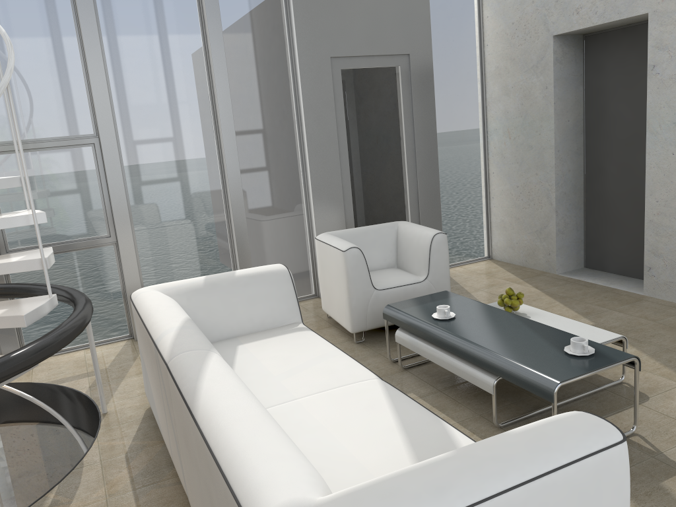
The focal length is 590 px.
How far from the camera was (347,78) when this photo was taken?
5141mm

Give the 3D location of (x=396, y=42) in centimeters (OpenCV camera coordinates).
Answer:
(52, -189, 526)

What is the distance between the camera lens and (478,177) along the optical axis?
602 centimetres

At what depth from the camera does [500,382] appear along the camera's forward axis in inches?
132

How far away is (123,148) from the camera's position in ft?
14.8

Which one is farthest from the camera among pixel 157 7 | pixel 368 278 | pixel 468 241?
pixel 468 241

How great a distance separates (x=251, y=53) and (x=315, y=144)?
908 millimetres

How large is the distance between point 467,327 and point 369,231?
1647 millimetres

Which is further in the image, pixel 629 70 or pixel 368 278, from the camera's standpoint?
pixel 629 70

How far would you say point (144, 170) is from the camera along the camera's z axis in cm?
461

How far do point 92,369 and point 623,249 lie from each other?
4.43 m

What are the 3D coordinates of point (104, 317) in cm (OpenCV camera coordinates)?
(-185, 51, 464)

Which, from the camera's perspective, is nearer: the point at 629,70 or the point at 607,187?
the point at 629,70

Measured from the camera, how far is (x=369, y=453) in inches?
80.4

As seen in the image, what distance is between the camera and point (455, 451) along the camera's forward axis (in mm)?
1440

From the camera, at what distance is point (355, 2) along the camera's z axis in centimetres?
503

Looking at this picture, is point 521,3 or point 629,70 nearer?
point 629,70

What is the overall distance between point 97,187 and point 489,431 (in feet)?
11.0

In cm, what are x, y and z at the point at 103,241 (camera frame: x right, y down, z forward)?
(-181, -9, 452)

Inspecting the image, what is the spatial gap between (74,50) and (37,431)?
8.94ft

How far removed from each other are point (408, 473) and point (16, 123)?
8.25 feet

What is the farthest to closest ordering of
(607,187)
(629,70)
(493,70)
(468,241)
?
(468,241) > (493,70) > (607,187) > (629,70)

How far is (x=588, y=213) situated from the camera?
5.40 metres
